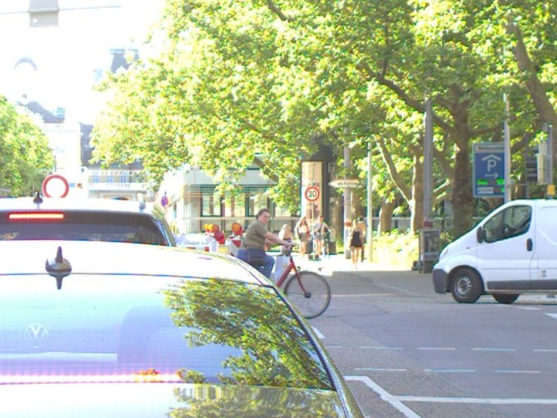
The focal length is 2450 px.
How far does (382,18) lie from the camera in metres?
65.9

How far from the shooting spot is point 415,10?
66.5m

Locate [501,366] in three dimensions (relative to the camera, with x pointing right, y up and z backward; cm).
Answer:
(231, -163, -2553)

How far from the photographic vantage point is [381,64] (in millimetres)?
69527

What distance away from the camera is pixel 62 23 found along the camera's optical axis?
47897mm

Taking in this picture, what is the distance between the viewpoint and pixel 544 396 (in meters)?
21.6

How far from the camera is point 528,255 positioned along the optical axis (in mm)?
44762

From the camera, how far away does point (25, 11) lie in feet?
156

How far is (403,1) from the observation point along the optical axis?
215 ft

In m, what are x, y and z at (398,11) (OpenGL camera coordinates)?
(3.20, 5.26, -66.00)

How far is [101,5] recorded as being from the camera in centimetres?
4778

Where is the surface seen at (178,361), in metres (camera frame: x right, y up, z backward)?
(-0.28, -0.41, -6.74)
